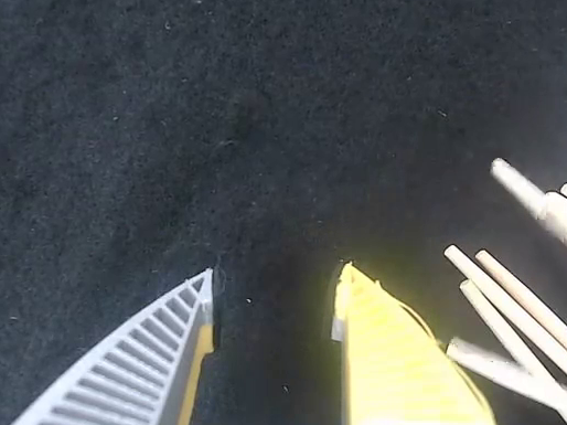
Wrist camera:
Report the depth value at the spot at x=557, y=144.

17.4 cm

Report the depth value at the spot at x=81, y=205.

15.2 cm

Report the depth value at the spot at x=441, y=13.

17.4 cm

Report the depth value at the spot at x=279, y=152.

16.2 cm

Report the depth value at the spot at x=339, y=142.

16.5 cm

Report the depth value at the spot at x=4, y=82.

15.4 cm

